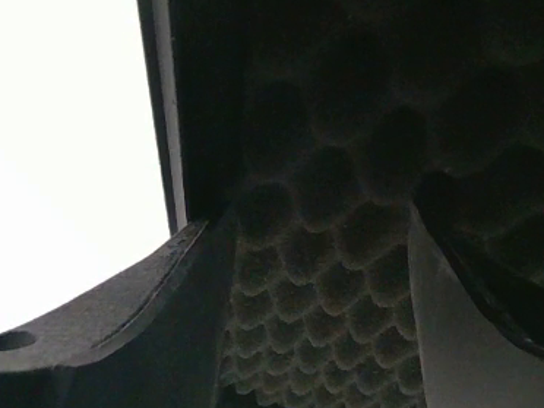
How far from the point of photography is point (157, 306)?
91mm

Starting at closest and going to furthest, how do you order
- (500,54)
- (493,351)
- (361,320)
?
(493,351) → (500,54) → (361,320)

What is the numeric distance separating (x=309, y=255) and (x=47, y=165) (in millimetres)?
184

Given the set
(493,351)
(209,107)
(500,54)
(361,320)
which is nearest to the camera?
(493,351)

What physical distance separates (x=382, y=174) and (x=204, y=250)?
0.140 feet

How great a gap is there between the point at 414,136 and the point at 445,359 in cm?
4.2

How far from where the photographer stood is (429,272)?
118 mm

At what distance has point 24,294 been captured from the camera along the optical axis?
1.111 feet

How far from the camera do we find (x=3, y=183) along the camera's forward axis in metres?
0.307

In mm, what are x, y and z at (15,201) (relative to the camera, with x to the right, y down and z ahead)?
(-122, -2, 313)

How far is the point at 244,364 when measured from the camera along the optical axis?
27.3 cm

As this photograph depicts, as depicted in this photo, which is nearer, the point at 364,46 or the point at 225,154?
the point at 364,46

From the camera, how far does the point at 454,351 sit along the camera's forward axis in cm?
9.9

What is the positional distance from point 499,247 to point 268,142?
5.6 centimetres

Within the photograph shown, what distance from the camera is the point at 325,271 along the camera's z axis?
0.179 m

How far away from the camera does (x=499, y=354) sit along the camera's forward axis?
7.5 centimetres

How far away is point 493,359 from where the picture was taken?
0.256ft

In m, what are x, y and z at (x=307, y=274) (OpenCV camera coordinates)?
(0.011, 0.020, 0.185)

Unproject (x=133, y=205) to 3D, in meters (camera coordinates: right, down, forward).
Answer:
(-0.072, 0.000, 0.341)

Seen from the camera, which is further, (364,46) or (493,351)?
(364,46)

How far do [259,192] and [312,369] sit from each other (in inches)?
4.51

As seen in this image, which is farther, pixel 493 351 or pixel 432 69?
pixel 432 69
